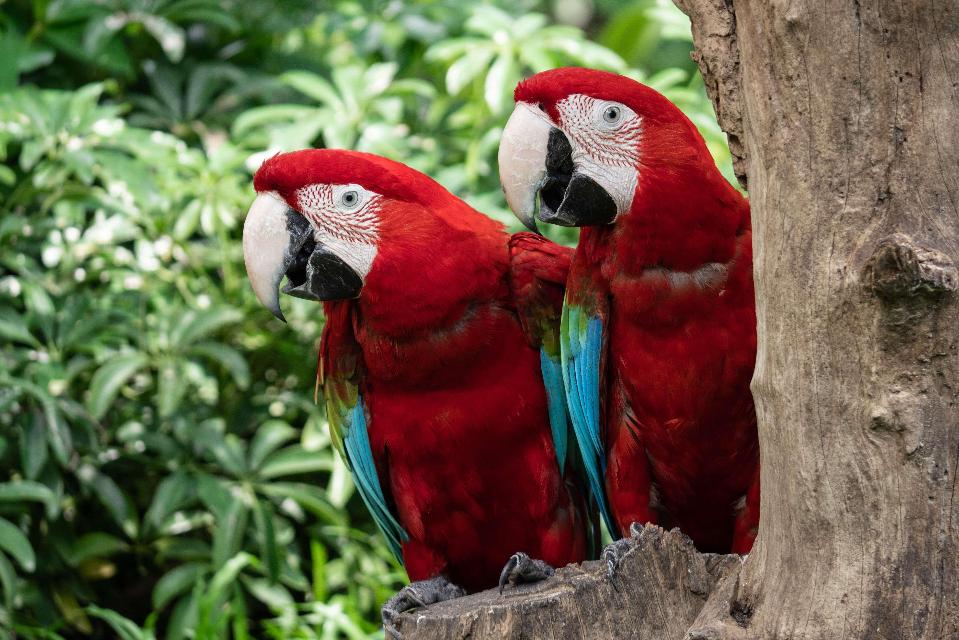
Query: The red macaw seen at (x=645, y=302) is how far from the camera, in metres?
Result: 1.099 m
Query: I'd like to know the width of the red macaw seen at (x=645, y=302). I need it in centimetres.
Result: 15.9 cm
